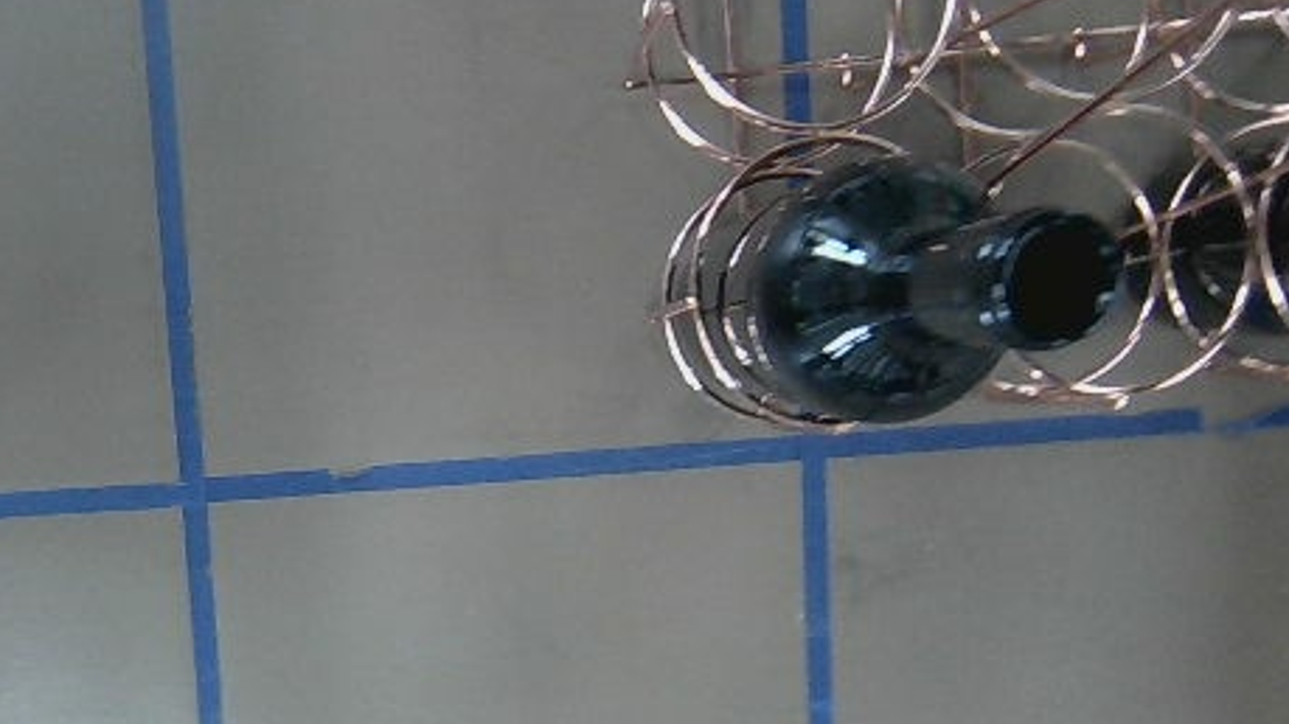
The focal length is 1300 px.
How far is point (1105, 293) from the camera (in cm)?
25.1
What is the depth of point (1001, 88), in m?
0.490
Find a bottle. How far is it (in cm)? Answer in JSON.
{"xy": [891, 293], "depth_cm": 31.5}
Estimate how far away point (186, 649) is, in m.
0.514
